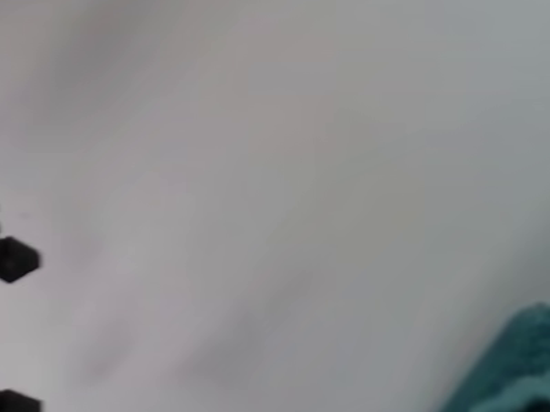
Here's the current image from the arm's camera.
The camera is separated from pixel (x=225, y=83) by 36.8 cm.
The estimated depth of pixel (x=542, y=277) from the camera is 29.4 cm.
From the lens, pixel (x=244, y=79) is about 36.4 cm away.
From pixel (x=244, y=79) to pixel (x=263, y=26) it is 2.6 cm.
